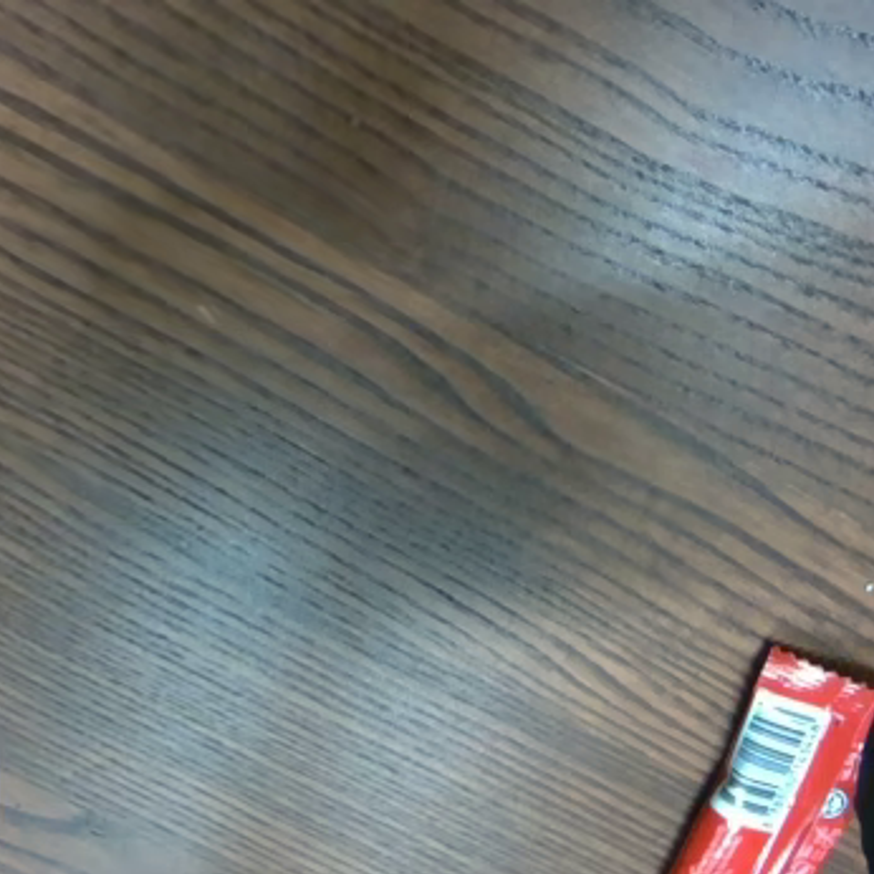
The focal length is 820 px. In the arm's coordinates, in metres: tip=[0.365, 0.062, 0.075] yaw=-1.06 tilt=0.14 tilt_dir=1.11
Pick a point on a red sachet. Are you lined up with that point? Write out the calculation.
Red sachet: at (771, 822)
Spot straight below the gripper: (439, 488)
Gap right in the image ≈ 0.080 m
Gap up in the image ≈ -0.082 m
Image right, in the arm's axes = (cos(yaw), sin(yaw)) = (cos(-1.06), sin(-1.06)) = (0.489, -0.872)
Image up, in the arm's axes = (-sin(yaw), cos(yaw)) = (0.872, 0.489)
Move = gap right * image right + gap up * image up = 0.080 * (0.489, -0.872) + (-0.082) * (0.872, 0.489) = (-0.032, -0.110) m
Goal = tip + move = (0.365, 0.062) + (-0.032, -0.110) = (0.333, -0.048) m
Distance to move = sqrt((-0.032)^2 + (-0.110)^2) = 0.115 m
Lined up (within 0.02 m)? 0.115 >= 0.02, so no
